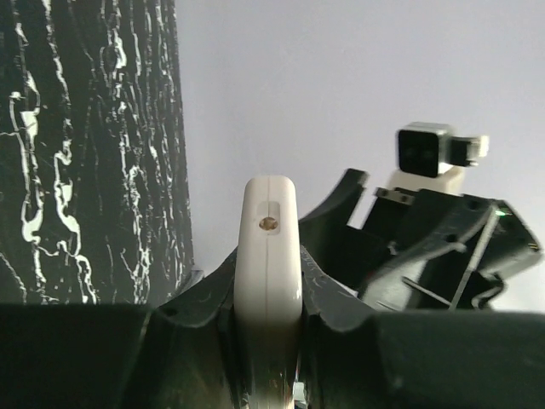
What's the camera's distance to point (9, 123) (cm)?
About 21.8 cm.
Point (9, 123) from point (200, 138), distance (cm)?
About 50.1 cm.
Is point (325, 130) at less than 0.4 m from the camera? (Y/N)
N.
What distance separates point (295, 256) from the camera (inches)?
About 3.4 in.
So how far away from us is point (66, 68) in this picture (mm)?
About 281 mm.
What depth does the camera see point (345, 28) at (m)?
About 0.688 m.
